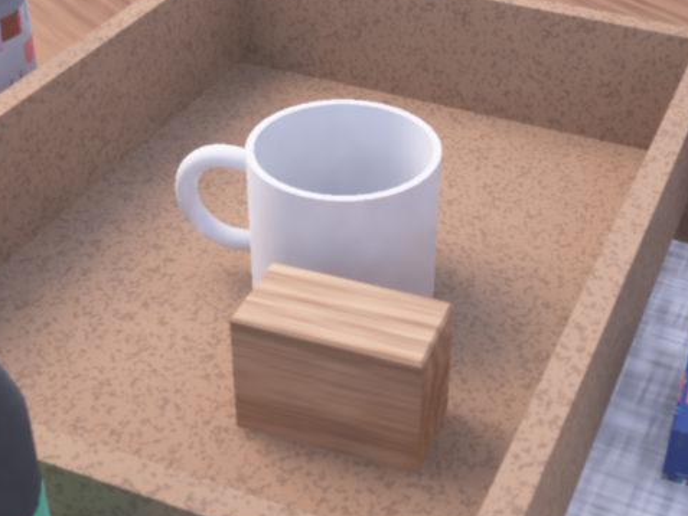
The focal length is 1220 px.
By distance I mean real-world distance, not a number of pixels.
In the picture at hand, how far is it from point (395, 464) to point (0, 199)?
0.23 metres

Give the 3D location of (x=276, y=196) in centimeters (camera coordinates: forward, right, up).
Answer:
(50.3, -2.8, 2.5)

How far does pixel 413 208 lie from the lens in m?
0.51

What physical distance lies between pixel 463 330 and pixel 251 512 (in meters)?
0.20

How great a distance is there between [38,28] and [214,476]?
427 mm

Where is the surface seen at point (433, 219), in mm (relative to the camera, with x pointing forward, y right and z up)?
(529, 39, 17)

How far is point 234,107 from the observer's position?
709 millimetres

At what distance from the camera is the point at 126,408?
1.654 ft

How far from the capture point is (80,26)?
0.80m

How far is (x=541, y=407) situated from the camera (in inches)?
15.68

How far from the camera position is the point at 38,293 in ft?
1.86

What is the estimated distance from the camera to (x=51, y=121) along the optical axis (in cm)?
59.1

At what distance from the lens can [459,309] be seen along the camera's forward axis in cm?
55.6

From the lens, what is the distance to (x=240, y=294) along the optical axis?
22.25 inches

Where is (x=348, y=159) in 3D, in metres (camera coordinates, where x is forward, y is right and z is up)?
(0.575, 0.002, 0.047)
